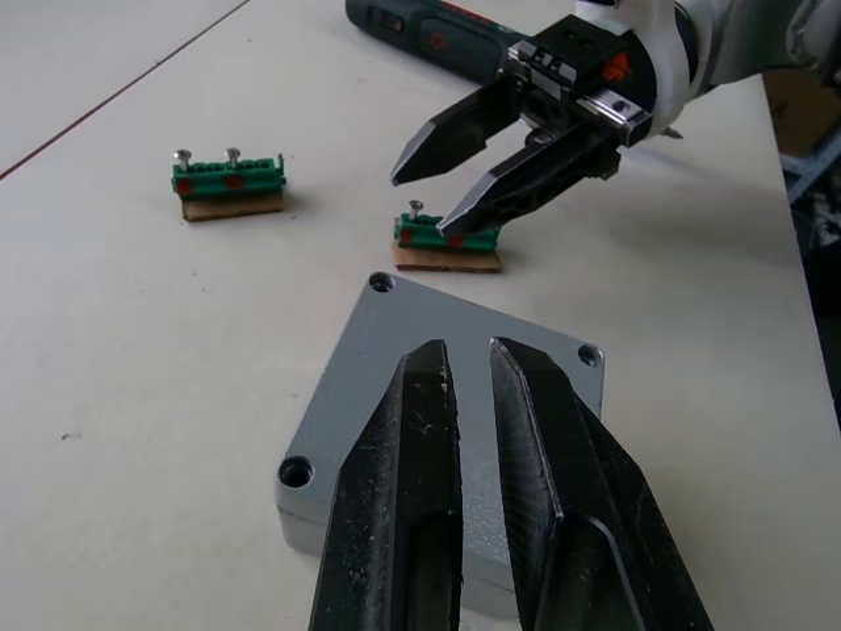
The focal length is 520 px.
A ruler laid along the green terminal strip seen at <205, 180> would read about 4.8 cm.
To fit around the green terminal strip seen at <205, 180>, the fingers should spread 1.6 cm.
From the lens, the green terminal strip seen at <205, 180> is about 22.8 cm away.
